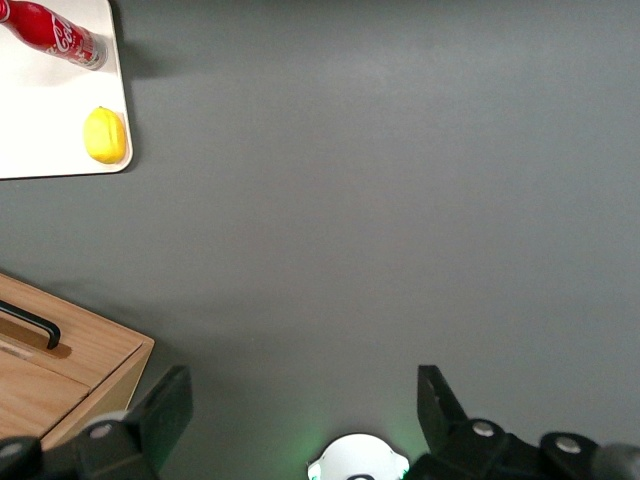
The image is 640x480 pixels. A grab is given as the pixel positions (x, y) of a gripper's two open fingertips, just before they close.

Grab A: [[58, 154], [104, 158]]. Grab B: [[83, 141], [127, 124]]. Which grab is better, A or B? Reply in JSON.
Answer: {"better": "B", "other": "finger_hits_object"}

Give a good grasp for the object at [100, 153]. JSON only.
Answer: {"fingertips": [[80, 142], [134, 137]]}

